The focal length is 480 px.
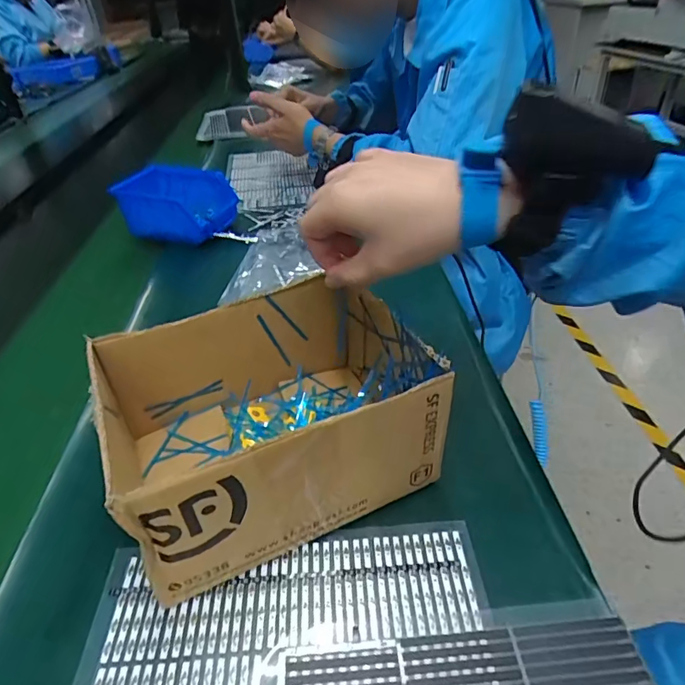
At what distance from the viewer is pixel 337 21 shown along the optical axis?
2.799 ft

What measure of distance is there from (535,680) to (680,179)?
0.272 meters

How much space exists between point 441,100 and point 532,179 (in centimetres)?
48.0

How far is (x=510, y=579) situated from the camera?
290 mm

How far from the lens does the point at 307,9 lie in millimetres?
869

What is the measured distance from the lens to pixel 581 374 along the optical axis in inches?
56.01

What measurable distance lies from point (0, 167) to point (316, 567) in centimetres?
184.6

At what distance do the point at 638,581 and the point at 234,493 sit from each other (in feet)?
3.688

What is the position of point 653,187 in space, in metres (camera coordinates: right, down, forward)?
(0.156, -0.078, 0.243)

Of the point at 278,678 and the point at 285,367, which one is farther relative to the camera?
the point at 285,367

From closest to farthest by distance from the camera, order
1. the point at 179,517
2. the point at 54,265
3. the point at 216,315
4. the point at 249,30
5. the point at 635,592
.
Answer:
the point at 179,517, the point at 216,315, the point at 635,592, the point at 54,265, the point at 249,30

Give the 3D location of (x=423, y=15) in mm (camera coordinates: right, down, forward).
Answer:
(114, -464, 687)

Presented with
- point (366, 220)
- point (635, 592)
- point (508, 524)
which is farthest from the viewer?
point (635, 592)

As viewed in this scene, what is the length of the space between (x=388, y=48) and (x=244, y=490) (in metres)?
0.879

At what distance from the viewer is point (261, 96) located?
0.806 metres

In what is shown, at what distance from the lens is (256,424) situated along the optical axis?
1.136 feet

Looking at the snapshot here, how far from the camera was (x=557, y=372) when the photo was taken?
144.0 centimetres

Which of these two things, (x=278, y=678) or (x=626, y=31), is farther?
(x=626, y=31)

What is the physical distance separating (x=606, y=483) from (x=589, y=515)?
0.357 ft

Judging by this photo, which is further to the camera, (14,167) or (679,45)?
(679,45)

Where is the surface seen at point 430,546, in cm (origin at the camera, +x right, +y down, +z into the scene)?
(5.6, 13.0, 30.8)

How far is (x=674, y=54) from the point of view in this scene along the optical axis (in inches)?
79.06

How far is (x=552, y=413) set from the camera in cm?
137.6
